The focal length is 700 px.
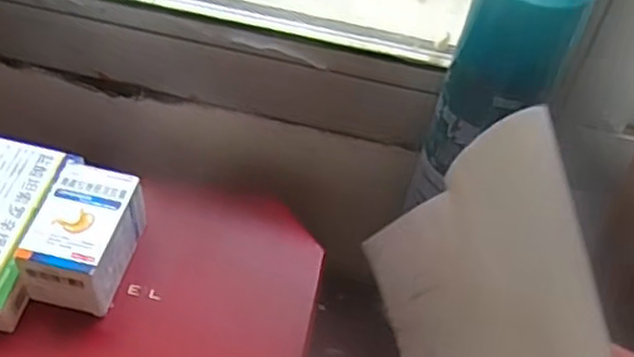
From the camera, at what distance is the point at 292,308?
46.9 cm

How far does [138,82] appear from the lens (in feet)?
1.844

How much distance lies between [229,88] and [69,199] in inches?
6.33

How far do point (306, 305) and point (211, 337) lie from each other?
0.221 feet

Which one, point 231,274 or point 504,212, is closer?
point 504,212

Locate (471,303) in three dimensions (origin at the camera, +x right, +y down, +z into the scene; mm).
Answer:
(86, 69, 388)

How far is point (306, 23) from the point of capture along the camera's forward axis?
19.39 inches

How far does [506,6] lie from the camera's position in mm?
379

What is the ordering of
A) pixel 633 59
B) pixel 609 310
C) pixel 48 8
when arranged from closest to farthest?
pixel 633 59 → pixel 48 8 → pixel 609 310

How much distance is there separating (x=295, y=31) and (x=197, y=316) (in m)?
0.207

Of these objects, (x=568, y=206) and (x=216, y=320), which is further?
(x=216, y=320)

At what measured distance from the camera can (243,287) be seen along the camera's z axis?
478 millimetres

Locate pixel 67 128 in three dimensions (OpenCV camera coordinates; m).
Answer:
(-0.208, -0.042, 0.582)

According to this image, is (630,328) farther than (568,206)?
Yes

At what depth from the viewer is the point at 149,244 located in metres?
0.497

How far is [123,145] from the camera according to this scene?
583 mm

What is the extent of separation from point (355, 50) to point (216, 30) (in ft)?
0.327

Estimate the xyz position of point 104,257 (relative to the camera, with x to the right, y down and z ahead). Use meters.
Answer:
(-0.132, 0.049, 0.431)

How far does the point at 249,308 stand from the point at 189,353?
0.050 m

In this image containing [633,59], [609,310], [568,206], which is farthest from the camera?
[609,310]

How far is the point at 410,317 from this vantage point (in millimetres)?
480

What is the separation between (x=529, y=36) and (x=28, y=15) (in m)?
0.358

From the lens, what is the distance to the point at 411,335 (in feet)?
1.587
